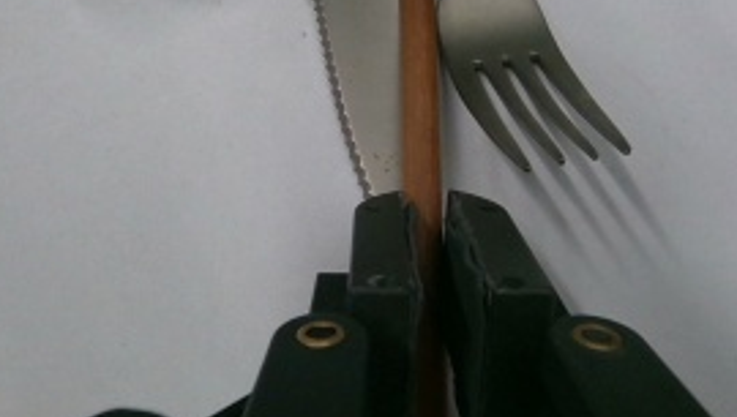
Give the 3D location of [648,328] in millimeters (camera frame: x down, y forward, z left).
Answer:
(22, 109, -51)

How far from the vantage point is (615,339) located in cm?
6.7

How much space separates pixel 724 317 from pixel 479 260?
6.2 cm

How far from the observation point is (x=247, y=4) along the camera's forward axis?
0.443 feet

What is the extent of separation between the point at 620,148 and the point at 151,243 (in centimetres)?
9.6

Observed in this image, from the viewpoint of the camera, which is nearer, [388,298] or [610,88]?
[388,298]

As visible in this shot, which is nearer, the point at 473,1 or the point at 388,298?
the point at 388,298

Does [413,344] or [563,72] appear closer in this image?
[413,344]

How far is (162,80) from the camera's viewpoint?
0.130 metres

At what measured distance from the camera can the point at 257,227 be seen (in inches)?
4.66

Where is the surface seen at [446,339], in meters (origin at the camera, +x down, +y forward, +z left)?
(0.019, 0.085, -0.011)

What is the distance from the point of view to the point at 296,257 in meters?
0.116

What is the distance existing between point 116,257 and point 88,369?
22 millimetres

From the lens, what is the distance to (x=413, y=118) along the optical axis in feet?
0.390

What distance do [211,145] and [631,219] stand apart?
0.282 ft

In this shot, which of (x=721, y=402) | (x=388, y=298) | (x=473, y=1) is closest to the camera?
(x=388, y=298)

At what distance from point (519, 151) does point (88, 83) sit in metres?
0.095

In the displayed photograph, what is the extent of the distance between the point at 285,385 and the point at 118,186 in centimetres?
8.0

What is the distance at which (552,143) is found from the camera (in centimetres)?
12.0

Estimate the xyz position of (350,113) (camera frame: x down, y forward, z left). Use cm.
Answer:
(-2.0, 12.3, 0.4)

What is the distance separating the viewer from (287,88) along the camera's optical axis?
0.419 feet

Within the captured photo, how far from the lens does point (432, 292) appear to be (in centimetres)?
8.9

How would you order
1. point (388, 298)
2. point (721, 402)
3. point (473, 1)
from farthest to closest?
point (473, 1)
point (721, 402)
point (388, 298)
